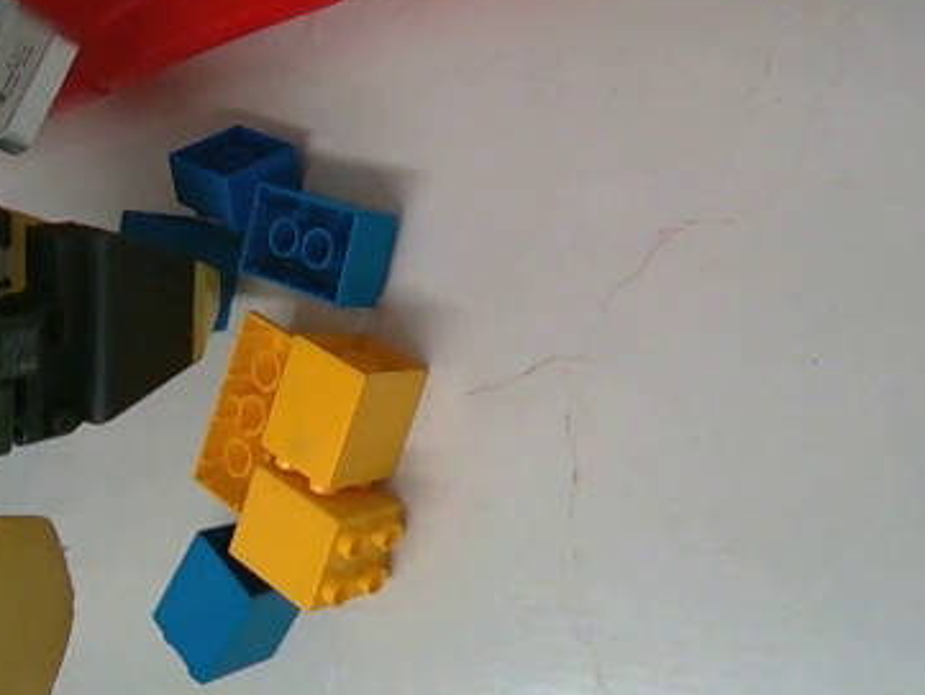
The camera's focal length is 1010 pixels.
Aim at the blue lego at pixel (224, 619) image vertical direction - Down.
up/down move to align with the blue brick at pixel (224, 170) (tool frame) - Down: 7 cm.
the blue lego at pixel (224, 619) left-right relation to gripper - Left.
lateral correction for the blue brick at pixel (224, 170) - Left.
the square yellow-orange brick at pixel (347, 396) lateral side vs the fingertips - Left.
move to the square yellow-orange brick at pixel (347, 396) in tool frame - Left: 6 cm, down: 11 cm and forward: 18 cm.
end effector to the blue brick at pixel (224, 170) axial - 24 cm.
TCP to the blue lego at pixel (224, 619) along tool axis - 16 cm.
